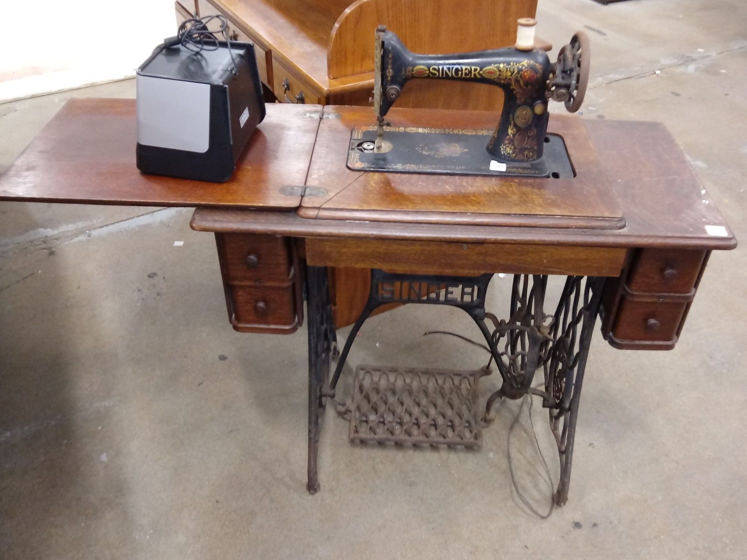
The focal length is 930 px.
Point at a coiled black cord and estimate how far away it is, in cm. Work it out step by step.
Location: (202, 36)
Edge pixels: (164, 40), (230, 40)
Size in the image = 230 − 164 = 66 px
Real size ≈ 12.0 cm
Depth = focal length × real size / size in the image = 930 × 12.0 / 66 = 169.1 cm
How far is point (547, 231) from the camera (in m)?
1.53
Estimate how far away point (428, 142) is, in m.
1.71
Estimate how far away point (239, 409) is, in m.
2.17
